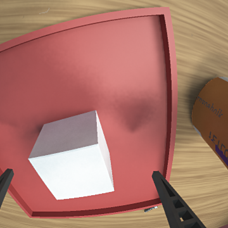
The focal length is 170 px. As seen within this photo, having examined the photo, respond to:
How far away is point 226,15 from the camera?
0.128 m

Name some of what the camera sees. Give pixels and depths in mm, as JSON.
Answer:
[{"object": "tray", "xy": [72, 85], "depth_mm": 140}, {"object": "cube", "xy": [73, 157], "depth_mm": 108}]

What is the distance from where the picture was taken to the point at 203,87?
15.5 cm

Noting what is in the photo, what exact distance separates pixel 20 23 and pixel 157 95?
14.1 centimetres

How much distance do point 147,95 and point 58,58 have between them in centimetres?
8.8

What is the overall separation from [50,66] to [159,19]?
0.336ft

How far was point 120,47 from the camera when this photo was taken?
131 millimetres

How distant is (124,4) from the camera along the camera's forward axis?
4.61 inches

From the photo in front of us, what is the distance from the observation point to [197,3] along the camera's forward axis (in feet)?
0.396

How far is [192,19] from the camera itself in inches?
5.04

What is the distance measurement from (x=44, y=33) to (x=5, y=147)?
0.137 meters

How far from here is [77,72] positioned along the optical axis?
135 mm

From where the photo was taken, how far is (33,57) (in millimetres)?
123

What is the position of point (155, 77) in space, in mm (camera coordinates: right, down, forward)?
(38, -33, 146)

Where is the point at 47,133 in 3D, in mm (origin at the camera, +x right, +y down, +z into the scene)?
(-57, 17, 134)
